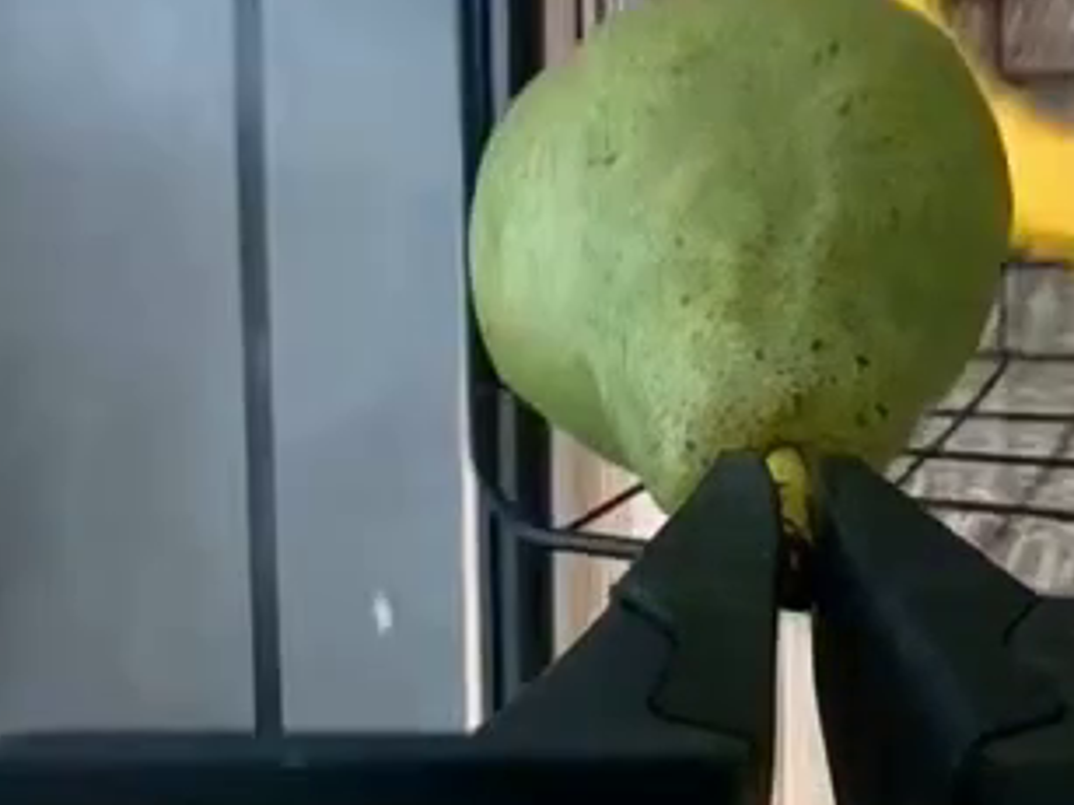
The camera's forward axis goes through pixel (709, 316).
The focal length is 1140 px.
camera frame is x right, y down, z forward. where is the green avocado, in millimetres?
4, -9, 120
